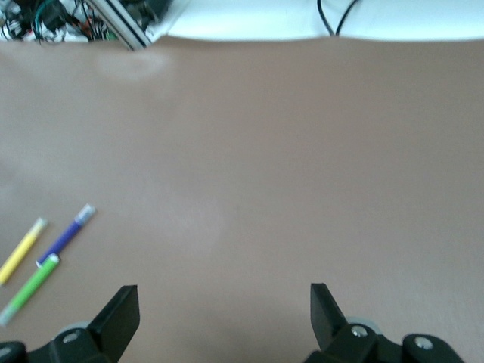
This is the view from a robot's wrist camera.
1. what's the side-to-side gap from the fingers to the marker seen at <88, 211>
Answer in a sentence.
In the left-right direction, the marker seen at <88, 211> is displaced from the claw by 258 millimetres to the left.
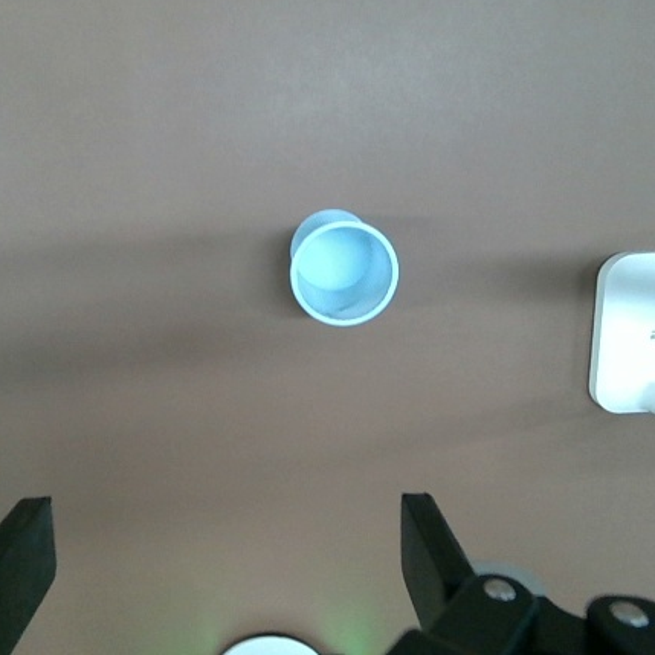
2. what's the side-to-side gap from the fingers to the blue cup seen at <344, 261>
Answer in a sentence.
In the left-right direction, the blue cup seen at <344, 261> is displaced from the claw by 89 millimetres to the right.
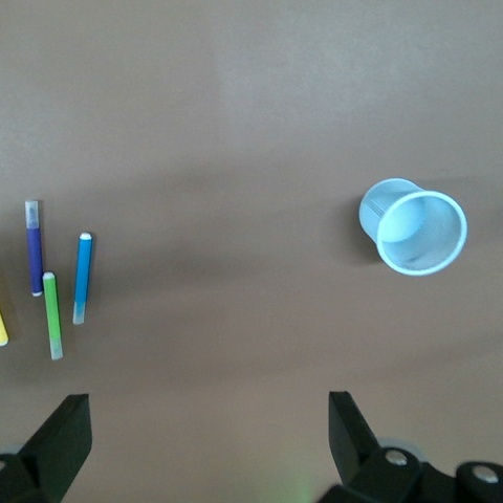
3. what's the side-to-side gap from the fingers to the blue cup
Answer in a sentence.
In the left-right direction, the blue cup is displaced from the claw by 235 millimetres to the right.
